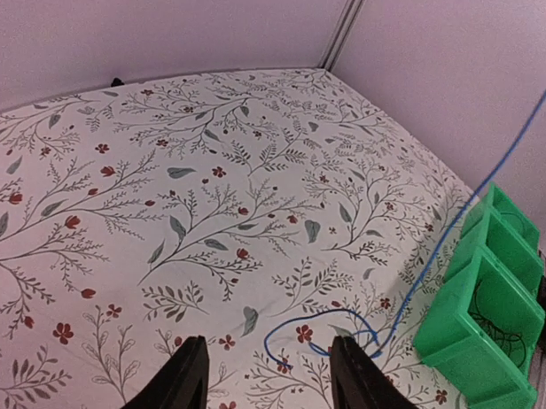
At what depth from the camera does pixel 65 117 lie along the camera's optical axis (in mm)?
319

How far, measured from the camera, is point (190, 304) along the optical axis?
0.761 ft

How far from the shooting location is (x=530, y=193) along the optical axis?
50.6cm

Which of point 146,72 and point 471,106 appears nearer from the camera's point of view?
point 146,72

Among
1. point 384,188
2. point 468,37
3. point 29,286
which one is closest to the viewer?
point 29,286

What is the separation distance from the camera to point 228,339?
0.223 m

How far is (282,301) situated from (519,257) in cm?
36.8

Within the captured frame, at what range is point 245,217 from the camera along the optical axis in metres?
0.313

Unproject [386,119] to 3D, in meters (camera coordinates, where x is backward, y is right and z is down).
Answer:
(-0.643, 0.262, -0.195)

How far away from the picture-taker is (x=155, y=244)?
0.257 metres

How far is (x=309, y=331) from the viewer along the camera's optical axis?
9.84 inches

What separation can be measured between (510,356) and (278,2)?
717 millimetres

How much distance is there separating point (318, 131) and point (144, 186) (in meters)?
0.300

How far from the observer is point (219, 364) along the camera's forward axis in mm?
207

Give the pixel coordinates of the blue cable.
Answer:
(428,266)

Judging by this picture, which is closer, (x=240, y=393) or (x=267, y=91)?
(x=240, y=393)

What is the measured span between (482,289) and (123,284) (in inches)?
14.85

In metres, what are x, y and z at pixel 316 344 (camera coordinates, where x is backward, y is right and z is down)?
(-0.243, 0.038, 0.122)
